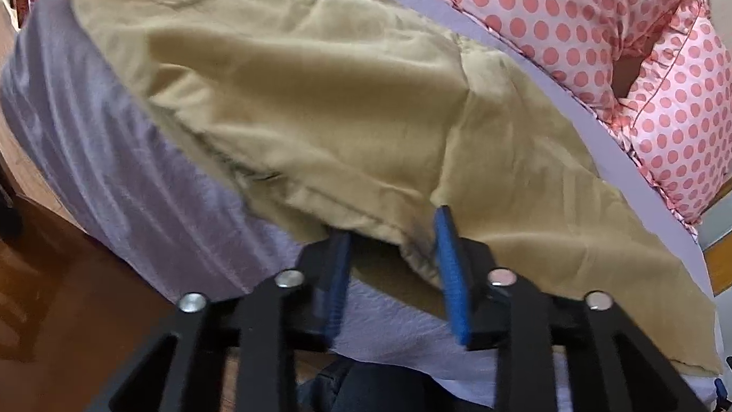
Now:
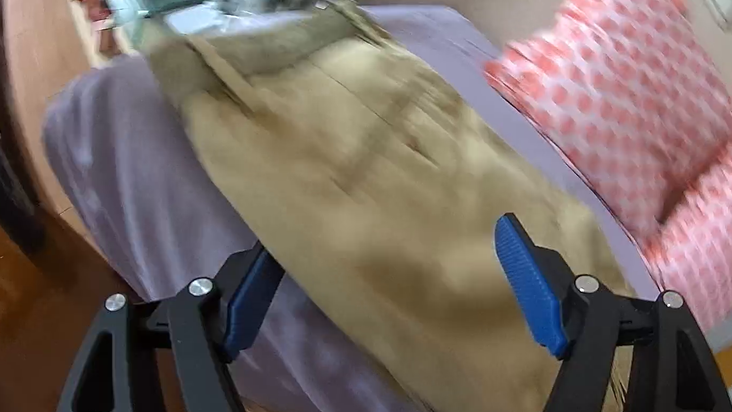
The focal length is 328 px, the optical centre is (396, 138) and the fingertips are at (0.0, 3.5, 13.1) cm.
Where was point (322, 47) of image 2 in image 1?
out of view
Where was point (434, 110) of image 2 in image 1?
out of view
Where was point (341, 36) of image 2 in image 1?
out of view
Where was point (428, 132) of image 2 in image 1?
out of view
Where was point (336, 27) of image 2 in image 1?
out of view
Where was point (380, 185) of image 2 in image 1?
[214, 5]
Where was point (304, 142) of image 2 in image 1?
out of view
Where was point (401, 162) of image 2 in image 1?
out of view
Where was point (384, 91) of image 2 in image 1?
out of view
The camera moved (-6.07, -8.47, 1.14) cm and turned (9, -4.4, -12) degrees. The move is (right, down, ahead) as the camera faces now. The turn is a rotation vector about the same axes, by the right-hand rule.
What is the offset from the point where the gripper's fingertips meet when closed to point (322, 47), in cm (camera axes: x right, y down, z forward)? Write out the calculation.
Same point in image 1: out of view, so can't triangulate
Depth ~ 19.9 cm
Right of the camera ~ -4.7 cm
Down from the camera ~ -5.8 cm
Offset = (right, down, depth) - fingertips = (-4.7, -5.8, 19.9) - (0.0, 3.5, 13.1) = (-4.7, -9.3, 6.8) cm
Would closing now pinch that exact spot? no
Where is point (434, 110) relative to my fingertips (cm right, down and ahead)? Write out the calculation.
Same point in image 1: out of view, so can't triangulate
Depth ~ 22.5 cm
Right of the camera = (x - centre x) * depth / focal length = (434 - 396) * 22.5 / 328 = 2.6 cm
Down from the camera = (y - centre y) * depth / focal length = (110 - 138) * 22.5 / 328 = -1.9 cm
Offset = (right, down, depth) - fingertips = (2.6, -1.9, 22.5) - (0.0, 3.5, 13.1) = (2.6, -5.4, 9.4) cm
Would closing now pinch that exact spot? no
